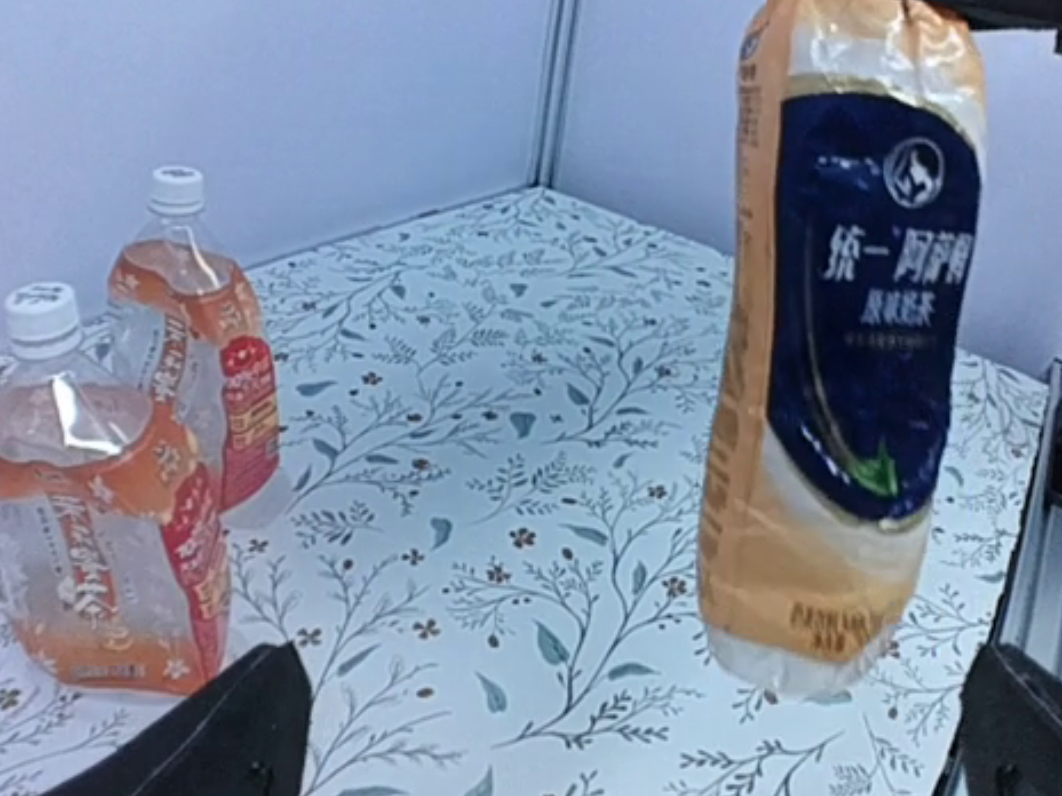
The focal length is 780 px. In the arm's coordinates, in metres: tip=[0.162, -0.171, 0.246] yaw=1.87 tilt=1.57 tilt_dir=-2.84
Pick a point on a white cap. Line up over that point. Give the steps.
White cap: pixel (46, 330)
Where the gripper would land: below the image
Error right in the image ≈ -0.206 m
Error up in the image ≈ 0.137 m
Image right, in the arm's axes = (cos(yaw), sin(yaw)) = (cos(1.87), sin(1.87)) = (-0.295, 0.956)
Image up, in the arm's axes = (-sin(yaw), cos(yaw)) = (-0.956, -0.295)
Move = error right × image right + error up × image up = -0.206 × (-0.295, 0.956) + 0.137 × (-0.956, -0.295) = (-0.070, -0.237) m
New position = tip + move = (0.162, -0.171) + (-0.070, -0.237) = (0.092, -0.408) m
Distance to move = √((-0.070)² + (-0.237)²) = 0.247 m
Lined up already (within 0.02 m)? 0.247 ≥ 0.02, so no
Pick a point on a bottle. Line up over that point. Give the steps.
Bottle: pixel (85, 483)
Where the gripper would land: below the image
Error right in the image ≈ -0.190 m
Error up in the image ≈ 0.121 m
Image right, in the arm's axes = (cos(yaw), sin(yaw)) = (cos(1.87), sin(1.87)) = (-0.295, 0.956)
Image up, in the arm's axes = (-sin(yaw), cos(yaw)) = (-0.956, -0.295)
Move = error right × image right + error up × image up = -0.190 × (-0.295, 0.956) + 0.121 × (-0.956, -0.295) = (-0.060, -0.217) m
New position = tip + move = (0.162, -0.171) + (-0.060, -0.217) = (0.102, -0.388) m
Distance to move = √((-0.060)² + (-0.217)²) = 0.225 m
Lined up already (within 0.02 m)? 0.225 ≥ 0.02, so no
